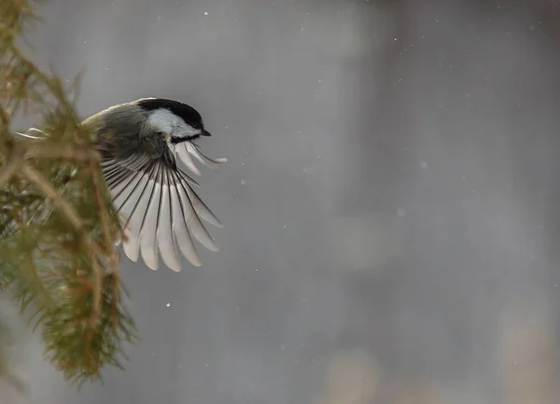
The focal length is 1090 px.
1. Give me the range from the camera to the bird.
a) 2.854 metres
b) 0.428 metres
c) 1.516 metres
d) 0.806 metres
b
